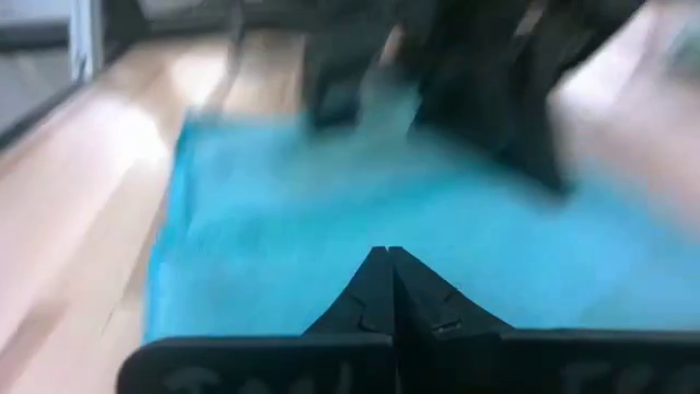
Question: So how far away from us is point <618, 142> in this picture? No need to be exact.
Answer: approximately 21cm

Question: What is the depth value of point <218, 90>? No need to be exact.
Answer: approximately 31cm

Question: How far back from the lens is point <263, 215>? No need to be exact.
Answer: approximately 17cm

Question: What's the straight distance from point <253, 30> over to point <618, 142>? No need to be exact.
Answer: approximately 40cm

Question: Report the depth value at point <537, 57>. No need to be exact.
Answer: approximately 16cm

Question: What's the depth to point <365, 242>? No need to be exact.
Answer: approximately 15cm

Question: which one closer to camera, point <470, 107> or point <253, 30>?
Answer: point <470, 107>

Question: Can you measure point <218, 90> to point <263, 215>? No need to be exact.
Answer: approximately 19cm

